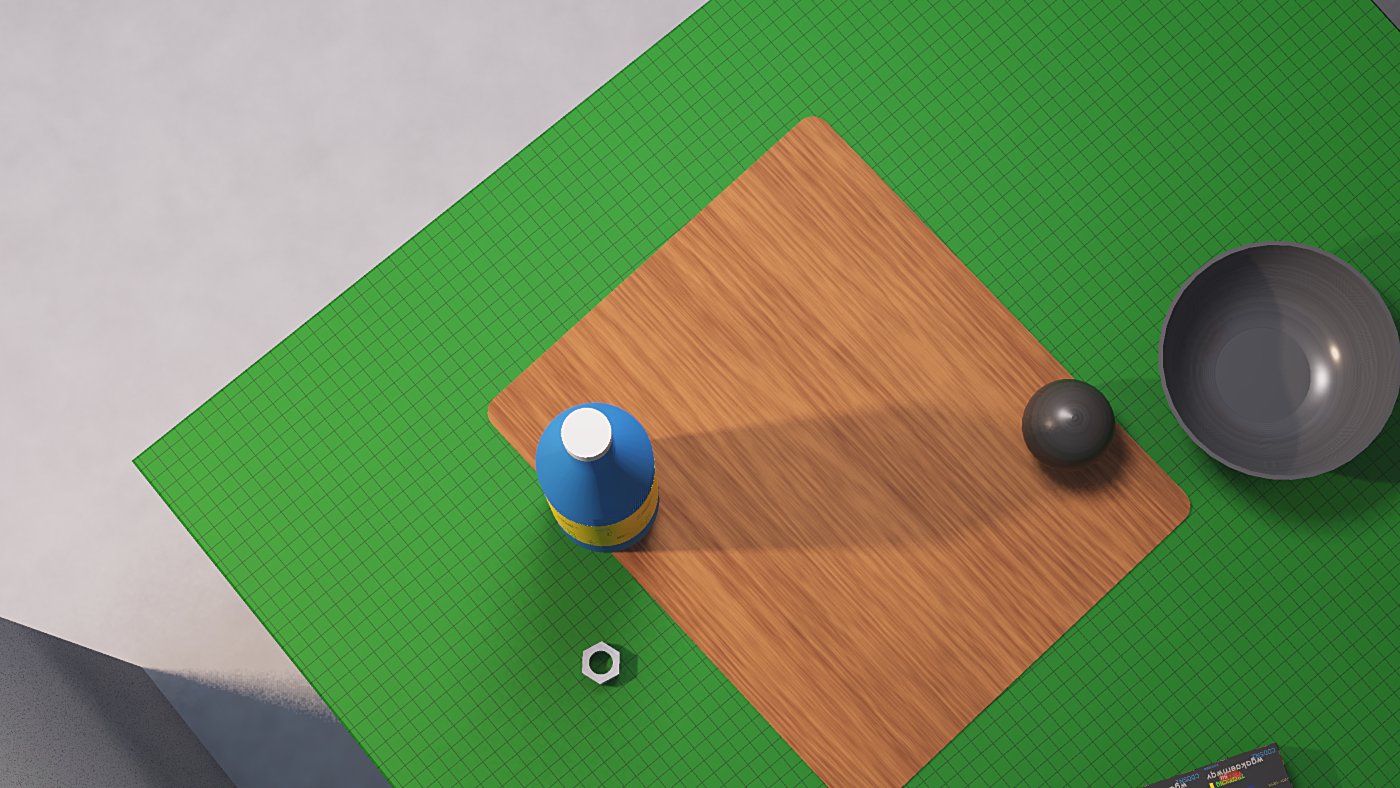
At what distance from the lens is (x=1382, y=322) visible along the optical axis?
6.259 feet

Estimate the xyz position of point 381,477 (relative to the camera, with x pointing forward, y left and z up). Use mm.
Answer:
(1949, 226, -59)

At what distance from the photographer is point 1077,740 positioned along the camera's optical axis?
1.914m

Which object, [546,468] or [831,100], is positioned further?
[831,100]

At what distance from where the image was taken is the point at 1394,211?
77.87 inches

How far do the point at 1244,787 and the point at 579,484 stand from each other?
1.715 feet

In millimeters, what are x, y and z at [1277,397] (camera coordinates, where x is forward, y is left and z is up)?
(1951, -411, -2)

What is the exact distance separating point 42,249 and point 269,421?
2.707 feet

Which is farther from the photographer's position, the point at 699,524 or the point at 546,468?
the point at 699,524

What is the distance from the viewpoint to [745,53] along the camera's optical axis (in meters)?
2.001

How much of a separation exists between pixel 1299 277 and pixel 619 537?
51.6 centimetres

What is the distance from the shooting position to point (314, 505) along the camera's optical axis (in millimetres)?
1945

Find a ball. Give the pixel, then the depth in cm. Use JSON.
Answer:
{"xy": [1068, 425], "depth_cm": 188.6}

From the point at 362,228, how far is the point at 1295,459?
43.15 inches

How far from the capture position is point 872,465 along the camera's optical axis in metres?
1.947

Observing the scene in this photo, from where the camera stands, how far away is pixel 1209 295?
76.35 inches

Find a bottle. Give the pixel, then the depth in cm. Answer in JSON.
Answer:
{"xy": [599, 476], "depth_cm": 171.1}

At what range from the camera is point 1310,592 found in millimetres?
1931
